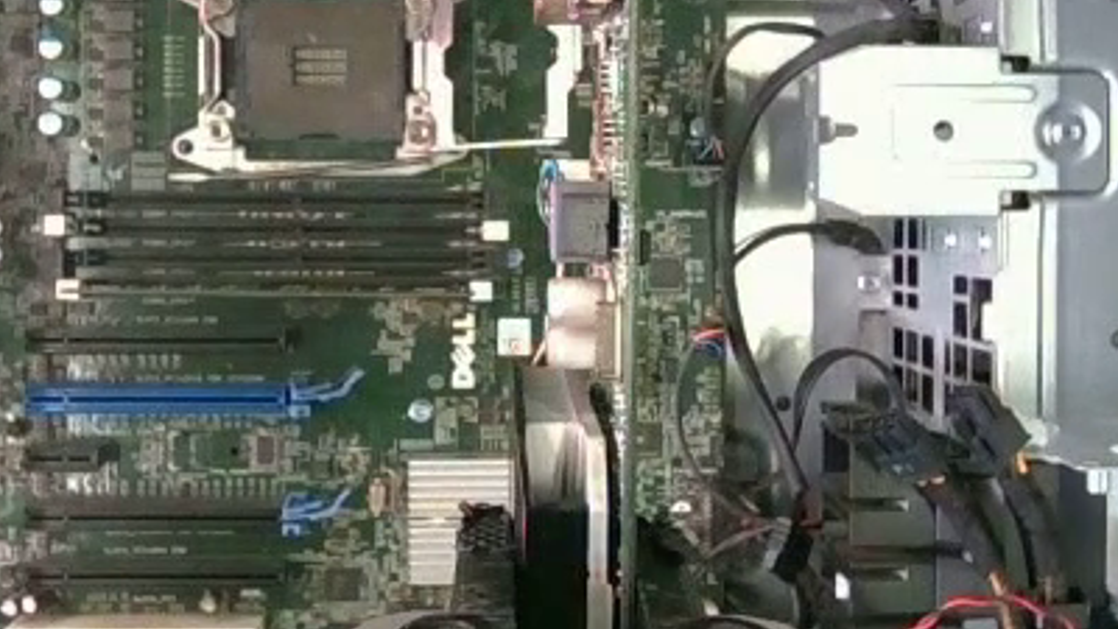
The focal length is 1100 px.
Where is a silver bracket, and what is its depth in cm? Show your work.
Location: (934, 132)
Edges: (823, 131), (1108, 131)
Size in the image = 1108 - 823 = 285 px
True size ~ 8.3 cm
Depth = focal length * true size / size in the image = 1100 * 8.3 / 285 = 32.0 cm
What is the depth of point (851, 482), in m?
0.319
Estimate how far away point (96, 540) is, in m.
0.383
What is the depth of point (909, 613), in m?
0.318
